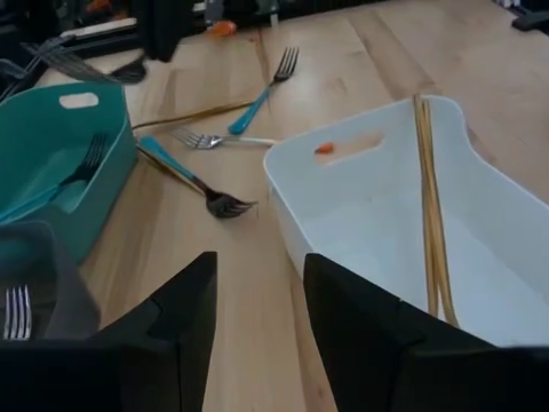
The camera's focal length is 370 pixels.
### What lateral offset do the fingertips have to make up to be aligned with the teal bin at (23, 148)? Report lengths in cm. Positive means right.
-23.5

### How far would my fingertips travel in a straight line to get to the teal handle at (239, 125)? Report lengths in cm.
32.7

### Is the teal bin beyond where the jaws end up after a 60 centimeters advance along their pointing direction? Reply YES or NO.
NO

